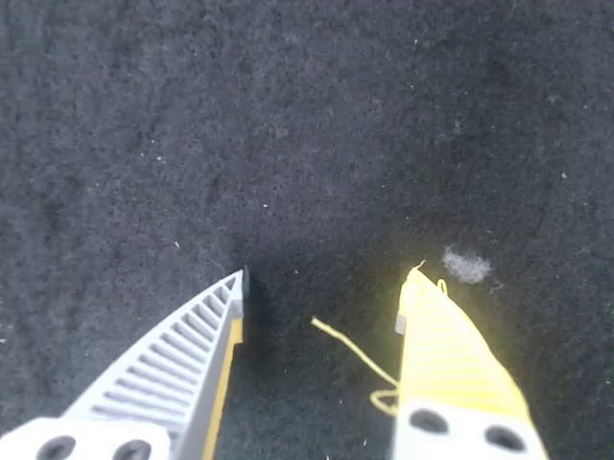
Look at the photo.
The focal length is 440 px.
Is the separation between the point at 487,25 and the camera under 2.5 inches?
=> no
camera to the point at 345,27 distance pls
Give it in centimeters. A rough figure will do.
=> approx. 12 centimeters
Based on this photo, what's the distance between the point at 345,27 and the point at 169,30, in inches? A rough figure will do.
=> approx. 2 inches
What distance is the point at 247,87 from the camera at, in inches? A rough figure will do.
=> approx. 5 inches
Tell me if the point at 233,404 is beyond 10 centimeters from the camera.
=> yes
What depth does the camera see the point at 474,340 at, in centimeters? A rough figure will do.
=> approx. 9 centimeters
